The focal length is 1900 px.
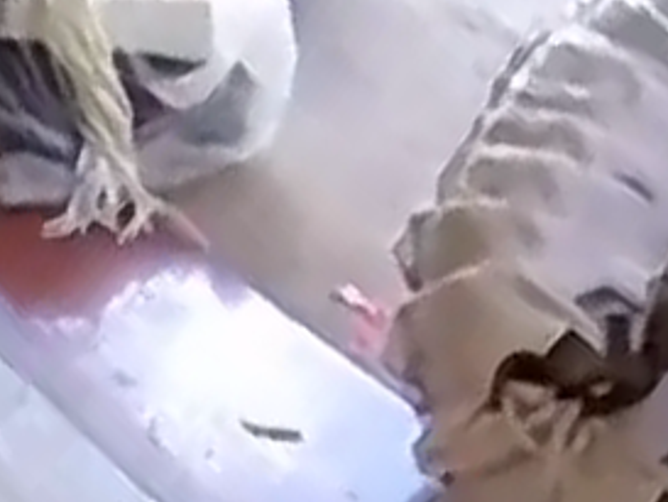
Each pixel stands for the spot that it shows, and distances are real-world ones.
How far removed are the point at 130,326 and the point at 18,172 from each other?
23.1 cm

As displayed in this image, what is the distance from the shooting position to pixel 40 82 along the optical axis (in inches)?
65.40

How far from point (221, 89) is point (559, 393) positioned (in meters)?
0.682

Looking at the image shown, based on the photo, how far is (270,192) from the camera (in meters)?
1.715

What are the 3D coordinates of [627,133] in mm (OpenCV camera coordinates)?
(180, -73, 1195)

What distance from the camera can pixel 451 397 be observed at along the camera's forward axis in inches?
46.38

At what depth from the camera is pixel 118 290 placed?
5.073 feet

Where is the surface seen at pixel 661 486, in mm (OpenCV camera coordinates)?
(189, 137, 1141)

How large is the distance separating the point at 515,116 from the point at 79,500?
1.312 ft

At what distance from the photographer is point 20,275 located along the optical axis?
155.9 centimetres

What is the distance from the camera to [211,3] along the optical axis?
1.677 m

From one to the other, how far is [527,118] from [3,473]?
0.449 metres

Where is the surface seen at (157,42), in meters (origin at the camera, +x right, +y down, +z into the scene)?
(-0.158, -0.186, 1.690)

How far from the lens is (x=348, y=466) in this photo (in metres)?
1.376

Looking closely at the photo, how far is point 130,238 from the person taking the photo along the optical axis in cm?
161.1

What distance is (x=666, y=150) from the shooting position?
4.049 feet
